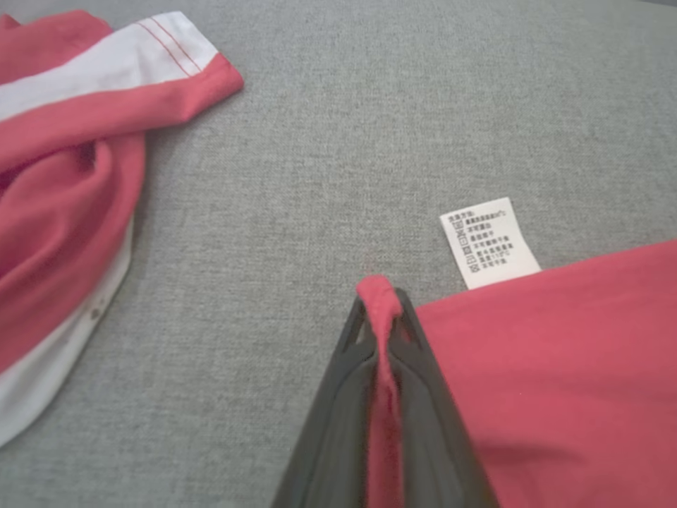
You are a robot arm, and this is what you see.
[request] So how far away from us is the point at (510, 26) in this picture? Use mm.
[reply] 172 mm.
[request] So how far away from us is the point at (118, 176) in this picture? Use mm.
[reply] 122 mm.
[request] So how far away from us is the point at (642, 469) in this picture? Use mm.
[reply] 75 mm.
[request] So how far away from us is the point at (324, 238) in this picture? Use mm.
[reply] 117 mm.
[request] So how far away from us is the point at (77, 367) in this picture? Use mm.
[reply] 107 mm.
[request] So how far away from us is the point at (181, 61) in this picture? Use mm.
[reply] 154 mm.
